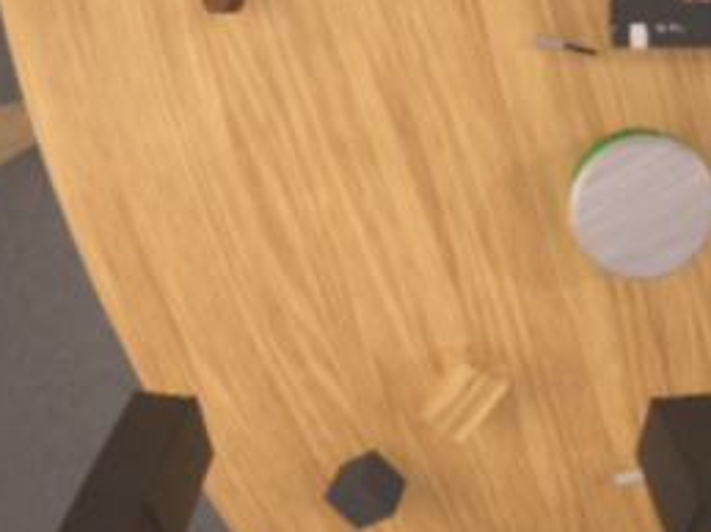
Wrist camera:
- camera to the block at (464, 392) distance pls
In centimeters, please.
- 38.2 centimetres
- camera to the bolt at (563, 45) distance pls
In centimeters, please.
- 29.7 centimetres
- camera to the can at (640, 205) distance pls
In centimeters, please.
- 28.9 centimetres
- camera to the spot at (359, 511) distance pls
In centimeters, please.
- 43.7 centimetres
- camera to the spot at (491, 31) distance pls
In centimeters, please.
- 31.3 centimetres
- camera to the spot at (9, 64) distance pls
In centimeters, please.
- 138.2 centimetres
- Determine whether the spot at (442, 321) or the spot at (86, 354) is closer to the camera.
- the spot at (442, 321)
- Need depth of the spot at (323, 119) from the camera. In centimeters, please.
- 36.8 centimetres
